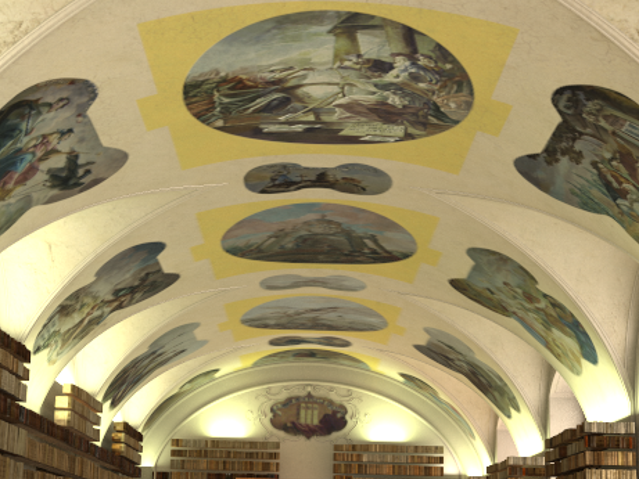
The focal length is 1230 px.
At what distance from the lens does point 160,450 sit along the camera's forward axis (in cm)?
3838

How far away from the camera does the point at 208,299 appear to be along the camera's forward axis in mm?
28039

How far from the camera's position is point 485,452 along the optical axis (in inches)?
1462

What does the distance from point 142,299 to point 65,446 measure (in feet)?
11.5

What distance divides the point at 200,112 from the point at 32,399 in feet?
31.0

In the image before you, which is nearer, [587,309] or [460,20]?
[460,20]

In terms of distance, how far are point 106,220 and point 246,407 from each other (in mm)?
19255

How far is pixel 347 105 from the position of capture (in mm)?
16945

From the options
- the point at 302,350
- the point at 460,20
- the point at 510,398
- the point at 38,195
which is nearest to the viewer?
the point at 460,20

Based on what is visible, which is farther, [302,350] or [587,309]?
[302,350]

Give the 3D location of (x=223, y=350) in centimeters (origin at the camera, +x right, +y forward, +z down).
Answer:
(-277, 3537, 323)

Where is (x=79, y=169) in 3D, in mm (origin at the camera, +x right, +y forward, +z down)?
(-3368, 17176, -981)

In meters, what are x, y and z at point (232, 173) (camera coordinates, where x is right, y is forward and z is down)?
(-1.40, 19.59, -1.04)

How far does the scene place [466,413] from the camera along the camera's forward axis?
36.7 metres

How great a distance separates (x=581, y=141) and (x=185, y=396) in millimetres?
24939

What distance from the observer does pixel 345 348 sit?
3619 centimetres

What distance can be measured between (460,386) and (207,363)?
7.51 metres

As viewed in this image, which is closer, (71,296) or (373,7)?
(373,7)

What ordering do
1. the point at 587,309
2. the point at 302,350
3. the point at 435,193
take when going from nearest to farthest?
the point at 435,193
the point at 587,309
the point at 302,350

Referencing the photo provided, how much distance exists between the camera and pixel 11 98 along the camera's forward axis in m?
14.1

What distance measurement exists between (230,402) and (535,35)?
2668cm

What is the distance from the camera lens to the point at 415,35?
1450cm

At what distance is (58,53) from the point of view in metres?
13.7
